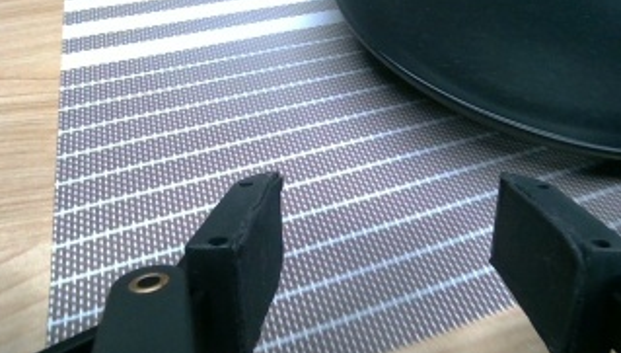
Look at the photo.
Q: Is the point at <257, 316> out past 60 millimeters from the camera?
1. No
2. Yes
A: 2
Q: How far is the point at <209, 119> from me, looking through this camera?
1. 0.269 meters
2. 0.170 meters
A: 2
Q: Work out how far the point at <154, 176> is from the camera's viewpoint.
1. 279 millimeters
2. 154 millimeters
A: 2
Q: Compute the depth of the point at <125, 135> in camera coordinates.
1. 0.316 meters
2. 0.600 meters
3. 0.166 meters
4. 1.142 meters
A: 3
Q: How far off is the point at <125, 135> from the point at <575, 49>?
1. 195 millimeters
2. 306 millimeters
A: 1
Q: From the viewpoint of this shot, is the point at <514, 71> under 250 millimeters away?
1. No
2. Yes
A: 2
